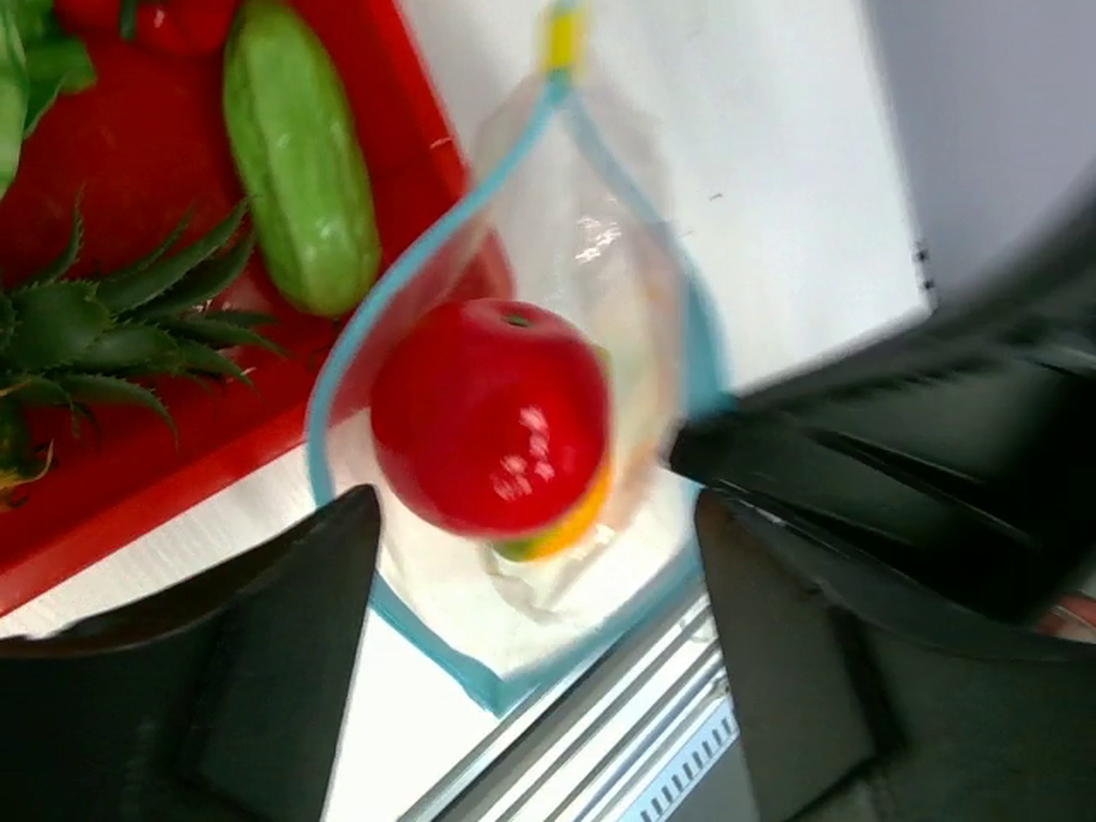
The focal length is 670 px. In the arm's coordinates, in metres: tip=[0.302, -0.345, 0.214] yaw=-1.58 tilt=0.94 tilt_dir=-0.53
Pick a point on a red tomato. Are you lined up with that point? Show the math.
Red tomato: at (490, 418)
Spot straight below the gripper: (524, 497)
Gap right in the image ≈ -0.006 m
Gap up in the image ≈ 0.018 m
Image right, in the arm's axes = (cos(yaw), sin(yaw)) = (cos(-1.58), sin(-1.58)) = (-0.009, -1.000)
Image up, in the arm's axes = (-sin(yaw), cos(yaw)) = (1.000, -0.009)
Move = gap right × image right + gap up × image up = -0.006 × (-0.009, -1.000) + 0.018 × (1.000, -0.009) = (0.018, 0.006) m
Goal = tip + move = (0.302, -0.345) + (0.018, 0.006) = (0.320, -0.339) m
Length of the move = √(0.018² + 0.006²) = 0.019 m
Lined up (within 0.02 m)? 0.019 < 0.02, so yes
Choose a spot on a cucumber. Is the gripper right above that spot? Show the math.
Cucumber: at (300, 154)
Spot straight below the gripper: (524, 497)
Gap right in the image ≈ -0.014 m
Gap up in the image ≈ 0.108 m
Image right, in the arm's axes = (cos(yaw), sin(yaw)) = (cos(-1.58), sin(-1.58)) = (-0.009, -1.000)
Image up, in the arm's axes = (-sin(yaw), cos(yaw)) = (1.000, -0.009)
Move = gap right × image right + gap up × image up = -0.014 × (-0.009, -1.000) + 0.108 × (1.000, -0.009) = (0.108, 0.013) m
Goal = tip + move = (0.302, -0.345) + (0.108, 0.013) = (0.410, -0.332) m
Length of the move = √(0.108² + 0.013²) = 0.109 m
Lined up (within 0.02 m)? 0.109 ≥ 0.02, so no
